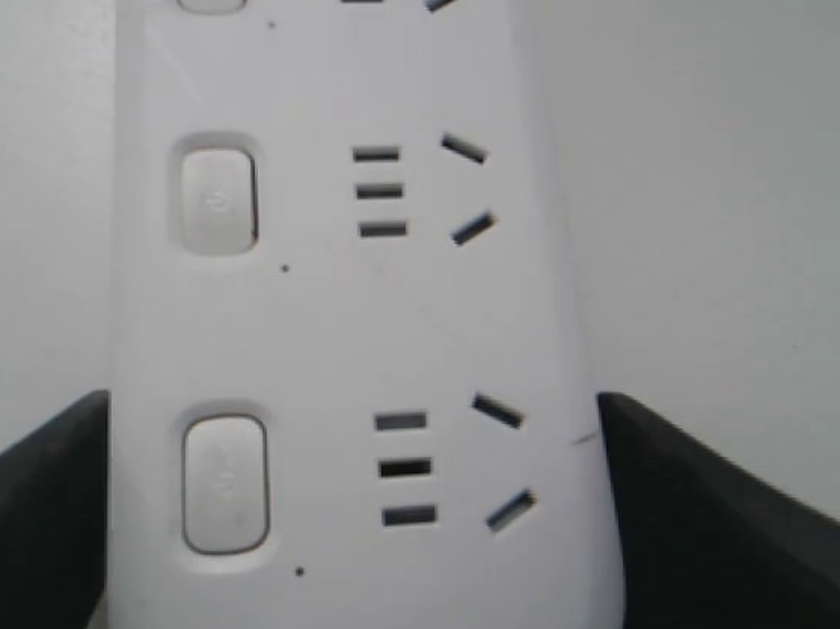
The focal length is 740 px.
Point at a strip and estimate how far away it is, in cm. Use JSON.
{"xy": [329, 329], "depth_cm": 11.2}
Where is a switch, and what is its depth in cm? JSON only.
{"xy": [223, 481], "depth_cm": 10.5}
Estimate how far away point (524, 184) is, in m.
0.12
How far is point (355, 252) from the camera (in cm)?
11.5
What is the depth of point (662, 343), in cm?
14.7
